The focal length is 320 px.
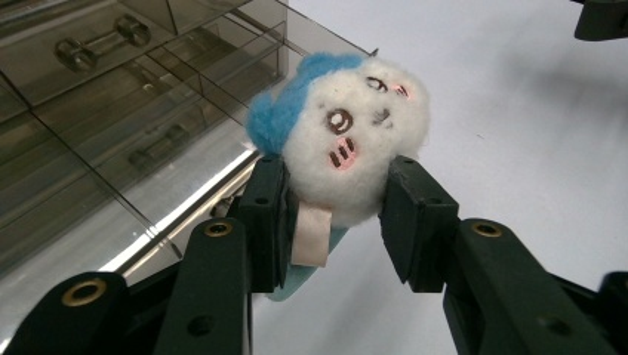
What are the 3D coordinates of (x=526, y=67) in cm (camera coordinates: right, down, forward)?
(19.4, -10.1, 29.1)

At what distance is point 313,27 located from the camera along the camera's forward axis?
0.651ft

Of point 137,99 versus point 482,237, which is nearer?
point 482,237

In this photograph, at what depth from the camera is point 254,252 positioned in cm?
7.4

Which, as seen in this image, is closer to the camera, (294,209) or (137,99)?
(294,209)

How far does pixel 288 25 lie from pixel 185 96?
8.5 cm

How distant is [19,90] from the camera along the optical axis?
122 mm

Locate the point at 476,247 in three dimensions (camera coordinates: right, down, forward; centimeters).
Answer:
(3.3, 1.4, 6.5)

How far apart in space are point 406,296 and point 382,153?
11.2 centimetres

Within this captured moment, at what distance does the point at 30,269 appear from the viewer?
160 mm

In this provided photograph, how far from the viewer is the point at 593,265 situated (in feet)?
0.606

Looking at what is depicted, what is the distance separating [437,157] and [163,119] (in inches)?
6.89

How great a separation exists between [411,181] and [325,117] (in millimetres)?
27

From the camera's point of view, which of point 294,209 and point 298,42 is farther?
point 298,42

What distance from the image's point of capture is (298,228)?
83 millimetres

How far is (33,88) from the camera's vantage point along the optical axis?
0.125 meters

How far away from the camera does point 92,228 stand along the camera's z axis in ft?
0.573

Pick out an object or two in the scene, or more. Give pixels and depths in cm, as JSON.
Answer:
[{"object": "plush toy", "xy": [348, 145], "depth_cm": 8.2}]
